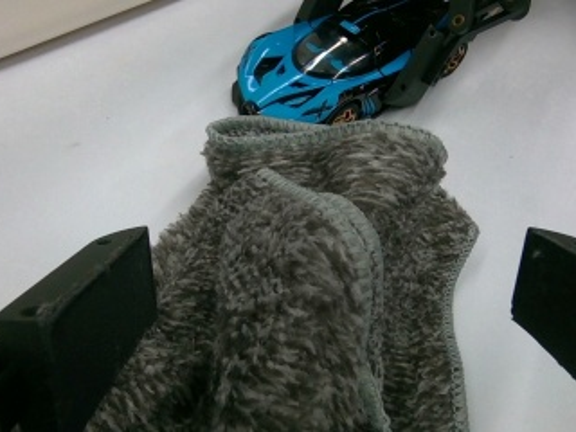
Operator: How distant is the spot at pixel (x=202, y=146) from the cloth at (x=314, y=270)? Answer in m.
Robot: ~0.123 m
Operator: How distant is the spot at pixel (x=278, y=157) from the spot at pixel (x=504, y=204)? Answer in m.
Robot: ~0.111 m
Operator: How distant is the spot at pixel (x=575, y=278) from the spot at pixel (x=414, y=47)? Answer in m.
Robot: ~0.149 m
